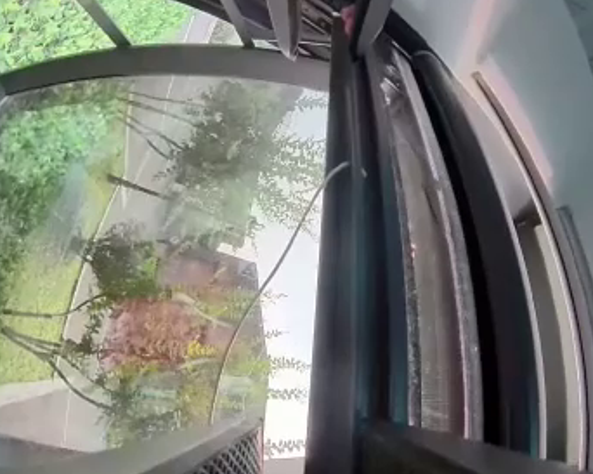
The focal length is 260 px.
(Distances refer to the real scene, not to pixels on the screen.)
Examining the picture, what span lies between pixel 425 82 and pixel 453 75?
0.456ft

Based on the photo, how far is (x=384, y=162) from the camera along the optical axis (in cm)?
13.9

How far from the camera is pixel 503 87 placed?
0.402 metres

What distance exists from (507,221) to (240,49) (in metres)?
0.443

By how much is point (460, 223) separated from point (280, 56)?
0.376 metres

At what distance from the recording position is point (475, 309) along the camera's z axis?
167 millimetres

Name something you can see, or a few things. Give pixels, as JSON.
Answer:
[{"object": "bar", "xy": [344, 280]}, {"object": "thin white cord", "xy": [273, 273]}]

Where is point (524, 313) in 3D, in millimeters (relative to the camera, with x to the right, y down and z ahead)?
(176, 51, 159)

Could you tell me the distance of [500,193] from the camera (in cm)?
22.1

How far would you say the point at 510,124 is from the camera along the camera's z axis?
1.054 ft

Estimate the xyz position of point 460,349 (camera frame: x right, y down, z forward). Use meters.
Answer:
(0.107, 0.069, 0.143)

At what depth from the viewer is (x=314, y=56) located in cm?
40.1

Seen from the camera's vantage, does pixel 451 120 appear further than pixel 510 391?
Yes

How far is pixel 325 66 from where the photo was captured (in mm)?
408

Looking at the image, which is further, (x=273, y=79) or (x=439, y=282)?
(x=273, y=79)

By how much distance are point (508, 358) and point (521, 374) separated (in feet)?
0.049

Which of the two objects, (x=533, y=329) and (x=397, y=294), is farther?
(x=533, y=329)

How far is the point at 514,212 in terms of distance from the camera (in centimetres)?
68.9
